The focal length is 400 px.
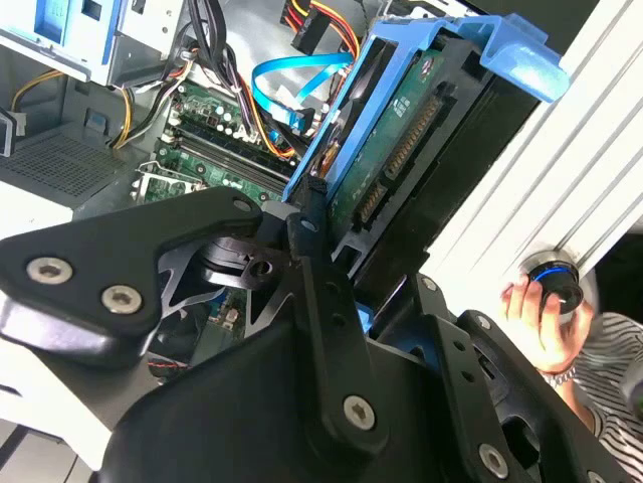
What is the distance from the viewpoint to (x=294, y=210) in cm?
13.0

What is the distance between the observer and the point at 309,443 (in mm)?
62

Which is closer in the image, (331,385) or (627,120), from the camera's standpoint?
(331,385)

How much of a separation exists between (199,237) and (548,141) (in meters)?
0.45

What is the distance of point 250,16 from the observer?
0.38 meters

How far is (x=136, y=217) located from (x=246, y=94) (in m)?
0.29

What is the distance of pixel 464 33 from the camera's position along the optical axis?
0.358 feet

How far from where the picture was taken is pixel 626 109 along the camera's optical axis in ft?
1.35

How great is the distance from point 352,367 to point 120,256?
0.05 meters

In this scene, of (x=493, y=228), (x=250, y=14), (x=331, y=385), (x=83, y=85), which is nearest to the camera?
(x=331, y=385)

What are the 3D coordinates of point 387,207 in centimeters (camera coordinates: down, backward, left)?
(-0.9, -11.9, -2.0)

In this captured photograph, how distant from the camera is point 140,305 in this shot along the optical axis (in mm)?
68

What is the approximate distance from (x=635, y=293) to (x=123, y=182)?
2.701ft

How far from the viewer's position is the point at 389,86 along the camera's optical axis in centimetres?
13.3

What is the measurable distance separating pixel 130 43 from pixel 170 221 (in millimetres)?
240

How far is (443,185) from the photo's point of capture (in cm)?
11.2

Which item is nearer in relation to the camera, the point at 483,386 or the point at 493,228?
the point at 483,386

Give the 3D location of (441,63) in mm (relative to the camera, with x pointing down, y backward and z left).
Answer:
(-47, -105, -32)

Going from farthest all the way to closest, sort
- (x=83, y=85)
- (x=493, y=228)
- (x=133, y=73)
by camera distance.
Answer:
(x=493, y=228)
(x=83, y=85)
(x=133, y=73)

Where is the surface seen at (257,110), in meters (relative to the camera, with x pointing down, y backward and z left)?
(-0.116, -0.356, 0.055)

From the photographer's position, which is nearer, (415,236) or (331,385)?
(331,385)

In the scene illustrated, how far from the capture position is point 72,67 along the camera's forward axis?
0.25m

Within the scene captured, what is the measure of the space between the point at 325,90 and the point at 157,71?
0.500 ft
